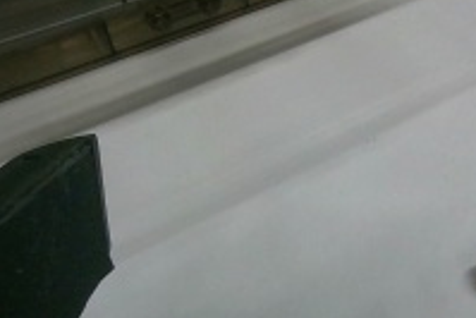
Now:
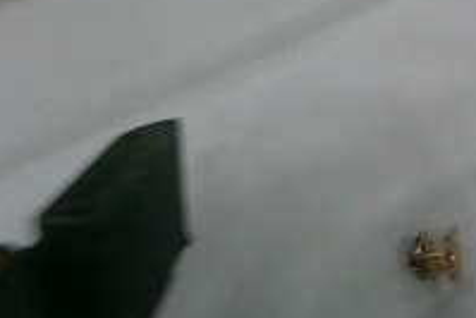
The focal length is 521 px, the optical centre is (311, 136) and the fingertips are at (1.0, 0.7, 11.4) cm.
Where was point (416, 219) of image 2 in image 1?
out of view
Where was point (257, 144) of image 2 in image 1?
[358, 206]
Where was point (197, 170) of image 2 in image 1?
[314, 226]
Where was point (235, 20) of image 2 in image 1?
[327, 120]
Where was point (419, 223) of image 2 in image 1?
out of view
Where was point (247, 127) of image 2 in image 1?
[349, 195]
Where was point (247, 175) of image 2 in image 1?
[354, 227]
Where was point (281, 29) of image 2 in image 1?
[362, 126]
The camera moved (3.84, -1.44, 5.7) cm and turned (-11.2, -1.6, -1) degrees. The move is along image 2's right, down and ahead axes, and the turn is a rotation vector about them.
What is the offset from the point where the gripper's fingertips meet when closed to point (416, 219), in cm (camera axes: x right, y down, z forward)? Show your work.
Same point in image 1: out of view, so can't triangulate
Depth by eye ≈ 13.1 cm
Right of the camera = (x - centre x) × depth / focal length = (416 - 311) × 13.1 / 521 = 2.6 cm
Down from the camera = (y - centre y) × depth / focal length = (219 - 136) × 13.1 / 521 = 2.1 cm
From the fingertips = (right, down, depth) - fingertips = (2.6, 2.1, 13.1) - (1.0, 0.7, 11.4) = (1.6, 1.4, 1.7) cm
Would closing now pinch that exact spot? maybe
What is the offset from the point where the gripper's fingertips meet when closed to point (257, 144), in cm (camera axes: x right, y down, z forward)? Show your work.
Same point in image 1: (358, 206)
Lens distortion: small
Corrected for the turn = (358, 206) rotated by (11.2, 1.6, 1) degrees = (372, 105)
Shift in x = 372 - 257 = 115 px
Pixels from centre = 372 - 311 = 61 px
Depth = (focal length × move right - pixels from centre × move ahead) / shift = (521 × 3.84 - 61 × 5.7) / 115 = (2000.64 - 347.7) / 115 = 1652.94 / 115 = 14.4 cm
Right of the camera = (x - centre x) × depth / focal length = (257 - 311) × 14.4 / 521 = -1.5 cm
Down from the camera = (y - centre y) × depth / focal length = (144 - 136) × 14.4 / 521 = 0.2 cm
From the fingertips = (right, down, depth) - fingertips = (-1.5, 0.2, 14.4) - (1.0, 0.7, 11.4) = (-2.5, -0.5, 3.0) cm
Would closing now pinch that exact spot? no
